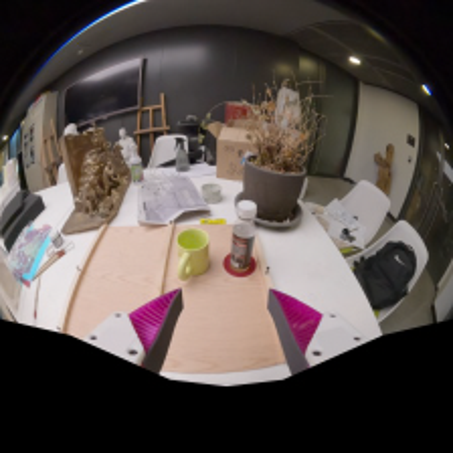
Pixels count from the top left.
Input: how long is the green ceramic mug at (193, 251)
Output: about 11.8 cm
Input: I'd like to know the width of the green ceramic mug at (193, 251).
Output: about 6.6 cm
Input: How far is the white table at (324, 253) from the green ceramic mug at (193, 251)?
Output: about 42.8 cm
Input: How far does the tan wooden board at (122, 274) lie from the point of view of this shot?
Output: about 41.2 cm
